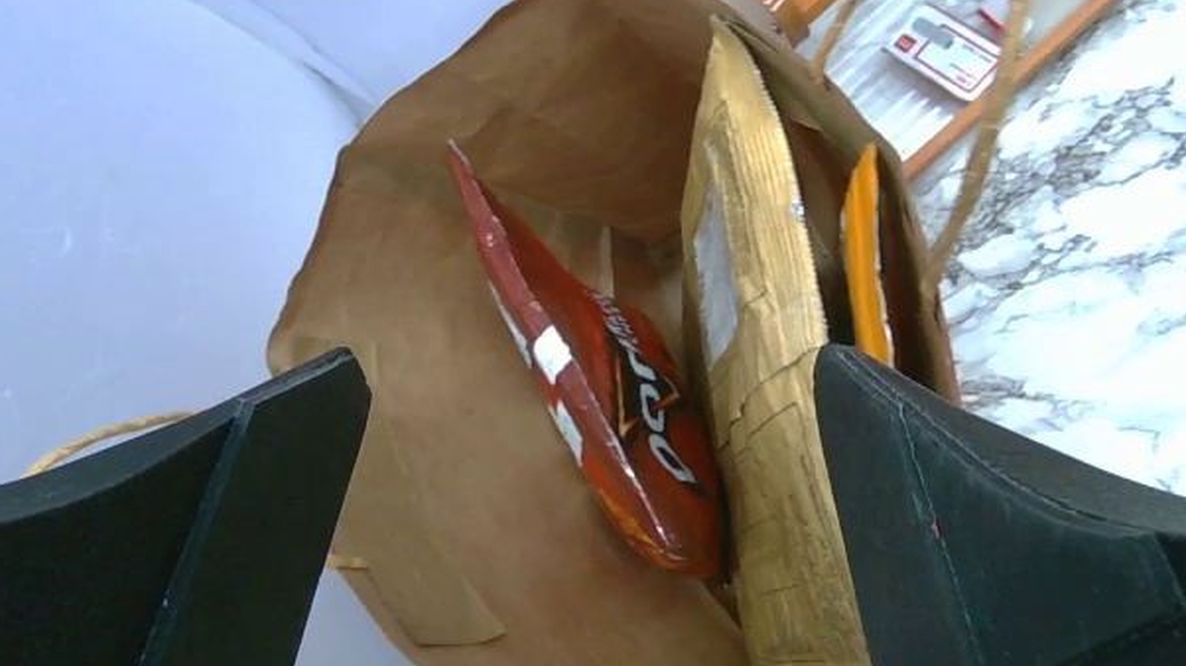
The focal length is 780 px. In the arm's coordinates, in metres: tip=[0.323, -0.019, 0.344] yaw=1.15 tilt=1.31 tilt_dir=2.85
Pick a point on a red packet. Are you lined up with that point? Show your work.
Red packet: at (590, 377)
Where the gripper would land if it went straight down: (752, 455)
Error right in the picture ≈ -0.051 m
Error up in the picture ≈ 0.029 m
Picture right, in the arm's axes = (cos(yaw), sin(yaw)) = (cos(1.15), sin(1.15)) = (0.408, 0.913)
Picture up, in the arm's axes = (-sin(yaw), cos(yaw)) = (-0.913, 0.408)
Move = error right × picture right + error up × picture up = -0.051 × (0.408, 0.913) + 0.029 × (-0.913, 0.408) = (-0.047, -0.035) m
New position = tip + move = (0.323, -0.019) + (-0.047, -0.035) = (0.276, -0.054) m
Distance to move = √((-0.047)² + (-0.035)²) = 0.059 m
Lined up (within 0.02 m)? 0.059 ≥ 0.02, so no
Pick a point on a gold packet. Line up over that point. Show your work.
Gold packet: at (767, 377)
Where the gripper would land if it went straight down: (752, 455)
Error right in the picture ≈ 0.012 m
Error up in the picture ≈ 0.019 m
Picture right, in the arm's axes = (cos(yaw), sin(yaw)) = (cos(1.15), sin(1.15)) = (0.408, 0.913)
Picture up, in the arm's axes = (-sin(yaw), cos(yaw)) = (-0.913, 0.408)
Move = error right × picture right + error up × picture up = 0.012 × (0.408, 0.913) + 0.019 × (-0.913, 0.408) = (-0.012, 0.019) m
New position = tip + move = (0.323, -0.019) + (-0.012, 0.019) = (0.311, 0.000) m
Distance to move = √((-0.012)² + 0.019²) = 0.022 m
Lined up before the move (within 0.02 m)? 0.022 ≥ 0.02, so no
